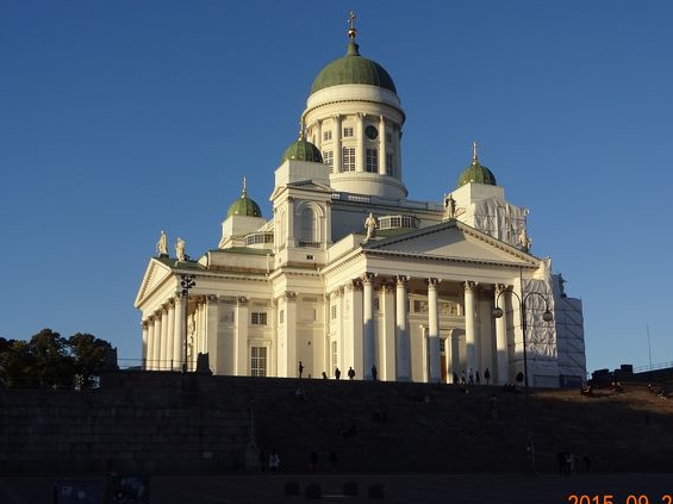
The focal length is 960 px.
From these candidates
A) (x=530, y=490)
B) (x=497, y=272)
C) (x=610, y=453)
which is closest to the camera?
(x=530, y=490)

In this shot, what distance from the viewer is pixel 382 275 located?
2648 inches

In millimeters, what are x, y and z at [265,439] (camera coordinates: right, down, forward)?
(-3401, 8899, 45447)

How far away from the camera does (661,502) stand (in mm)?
27225

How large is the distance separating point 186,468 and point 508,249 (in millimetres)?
36102

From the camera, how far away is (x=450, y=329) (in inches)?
2828

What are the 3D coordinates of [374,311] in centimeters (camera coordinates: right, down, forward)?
(270, 422, 6773)

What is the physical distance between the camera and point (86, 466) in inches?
1640

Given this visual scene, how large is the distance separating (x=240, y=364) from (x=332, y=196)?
16.0m

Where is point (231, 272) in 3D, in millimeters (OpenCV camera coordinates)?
(-8098, 1567, 74023)

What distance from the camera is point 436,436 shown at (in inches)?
1904

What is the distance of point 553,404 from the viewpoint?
55602 mm

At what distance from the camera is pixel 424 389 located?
185 ft

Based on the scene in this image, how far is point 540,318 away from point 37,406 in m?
43.7

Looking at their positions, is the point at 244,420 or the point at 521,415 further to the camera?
the point at 521,415

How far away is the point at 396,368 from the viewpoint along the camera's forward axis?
66.8m

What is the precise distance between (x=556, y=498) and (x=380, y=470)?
16.3 metres

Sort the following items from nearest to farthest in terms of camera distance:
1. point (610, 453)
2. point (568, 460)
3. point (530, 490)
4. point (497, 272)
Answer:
1. point (530, 490)
2. point (568, 460)
3. point (610, 453)
4. point (497, 272)

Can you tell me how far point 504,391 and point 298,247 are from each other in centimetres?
2199

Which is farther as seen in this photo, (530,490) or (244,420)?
(244,420)

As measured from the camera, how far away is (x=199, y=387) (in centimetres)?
5064

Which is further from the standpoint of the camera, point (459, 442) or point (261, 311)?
point (261, 311)

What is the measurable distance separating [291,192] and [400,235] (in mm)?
10800
